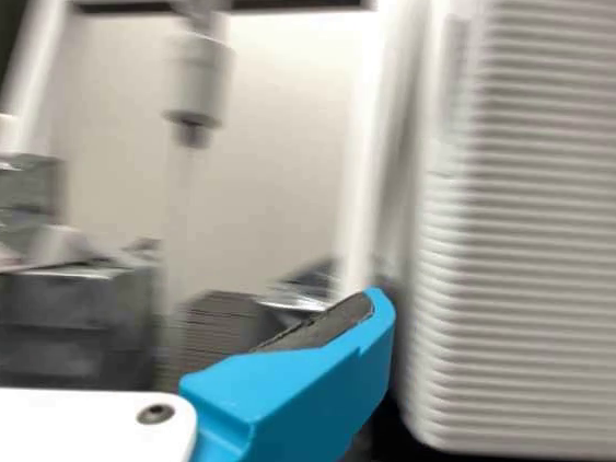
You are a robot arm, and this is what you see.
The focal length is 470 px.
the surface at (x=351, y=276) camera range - 11.6 inches
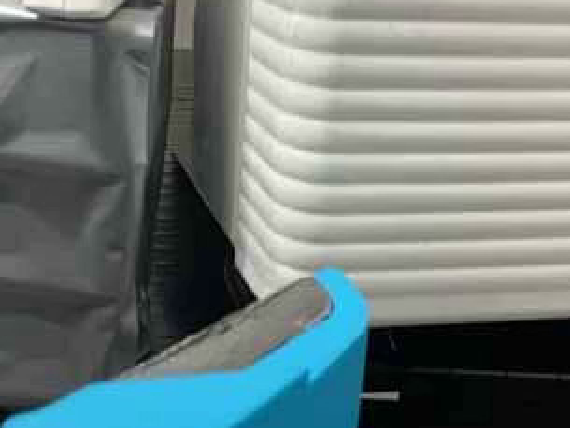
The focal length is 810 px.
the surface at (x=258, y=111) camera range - 8.0 inches
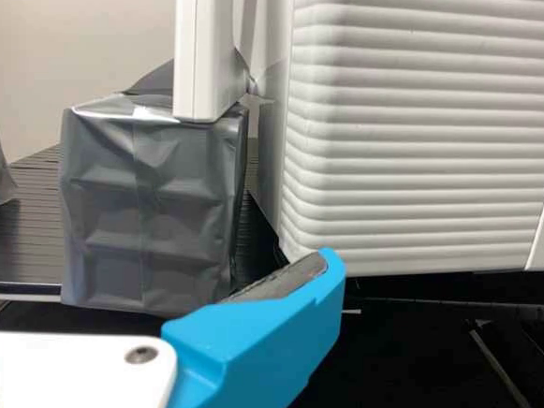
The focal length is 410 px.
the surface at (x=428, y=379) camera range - 12.4 inches
